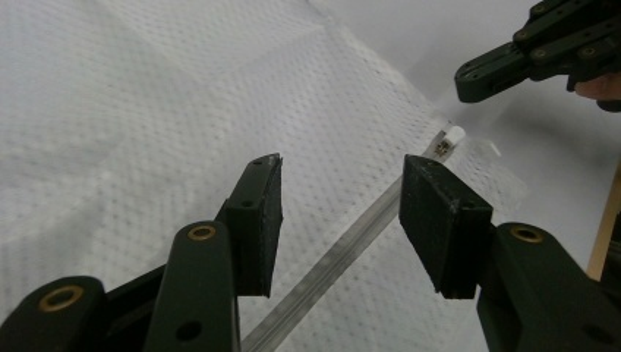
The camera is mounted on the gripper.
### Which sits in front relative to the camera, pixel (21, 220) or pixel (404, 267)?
Pixel (21, 220)

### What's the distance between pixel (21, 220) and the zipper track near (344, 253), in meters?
0.152 m

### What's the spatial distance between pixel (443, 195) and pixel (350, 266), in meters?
0.105 m

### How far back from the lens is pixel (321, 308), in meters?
0.161 m

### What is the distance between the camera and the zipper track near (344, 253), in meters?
0.176 m

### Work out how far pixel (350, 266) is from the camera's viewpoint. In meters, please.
0.174 m

